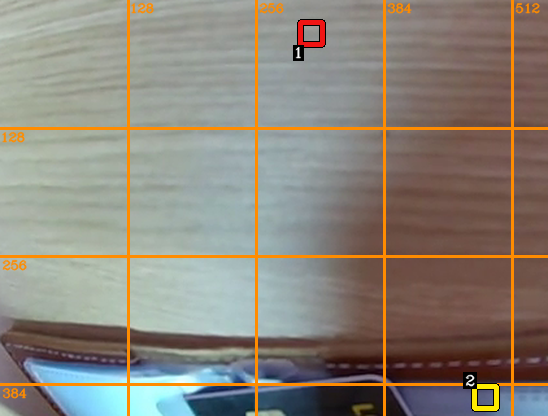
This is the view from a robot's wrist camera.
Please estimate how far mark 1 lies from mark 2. 0.063 m
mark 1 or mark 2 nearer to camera Mark 1
